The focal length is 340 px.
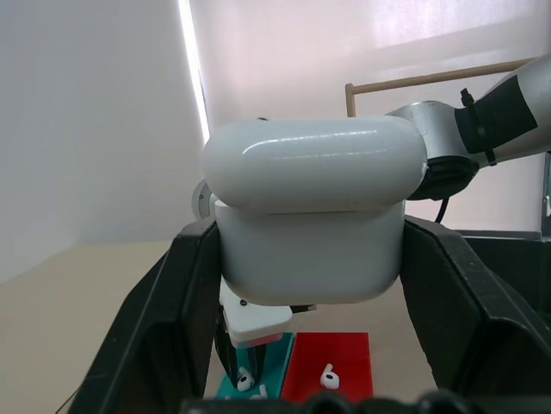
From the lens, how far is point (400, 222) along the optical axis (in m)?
0.089

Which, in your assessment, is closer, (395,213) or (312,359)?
(395,213)

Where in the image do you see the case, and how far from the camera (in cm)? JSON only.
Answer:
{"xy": [309, 216], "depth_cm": 8.6}

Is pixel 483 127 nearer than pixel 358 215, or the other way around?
pixel 358 215

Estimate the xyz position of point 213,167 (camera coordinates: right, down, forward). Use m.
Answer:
(-0.015, -0.009, 0.078)

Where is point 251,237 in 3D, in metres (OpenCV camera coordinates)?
(-0.007, 0.008, 0.088)

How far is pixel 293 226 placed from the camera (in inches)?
3.43

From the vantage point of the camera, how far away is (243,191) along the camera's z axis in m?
0.077

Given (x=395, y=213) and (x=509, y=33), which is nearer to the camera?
(x=395, y=213)

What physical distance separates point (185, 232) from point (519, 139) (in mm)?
283

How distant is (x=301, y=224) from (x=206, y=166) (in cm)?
2.8

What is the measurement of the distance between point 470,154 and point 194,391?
294 mm

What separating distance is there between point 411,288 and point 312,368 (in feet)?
0.891

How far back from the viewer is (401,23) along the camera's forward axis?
0.953m

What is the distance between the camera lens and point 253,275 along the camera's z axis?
0.092 metres

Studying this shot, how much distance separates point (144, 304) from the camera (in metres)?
0.064

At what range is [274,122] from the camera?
0.264 ft

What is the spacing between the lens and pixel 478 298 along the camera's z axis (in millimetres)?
61
